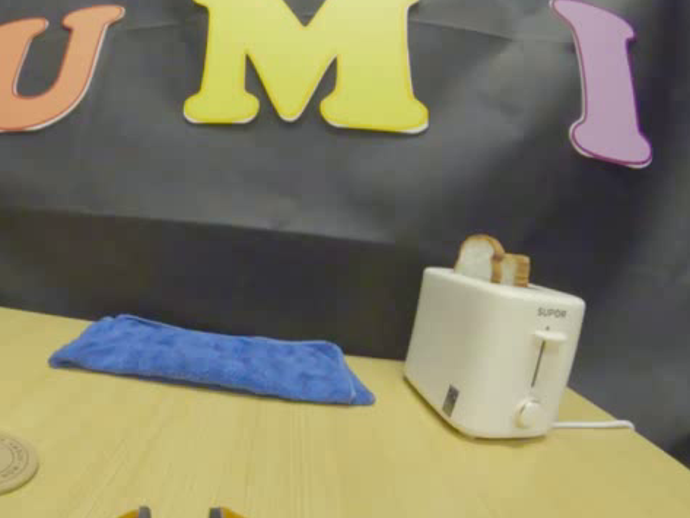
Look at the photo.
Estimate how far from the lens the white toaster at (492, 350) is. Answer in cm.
The camera is 41.2 cm from the white toaster at (492, 350).
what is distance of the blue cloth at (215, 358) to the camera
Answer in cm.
49.2 cm.
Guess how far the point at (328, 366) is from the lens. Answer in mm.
Approximately 537 mm.
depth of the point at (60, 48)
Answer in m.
Close to 0.654 m.
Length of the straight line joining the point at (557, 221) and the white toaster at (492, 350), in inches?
approx 11.9 in
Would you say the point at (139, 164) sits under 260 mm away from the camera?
no
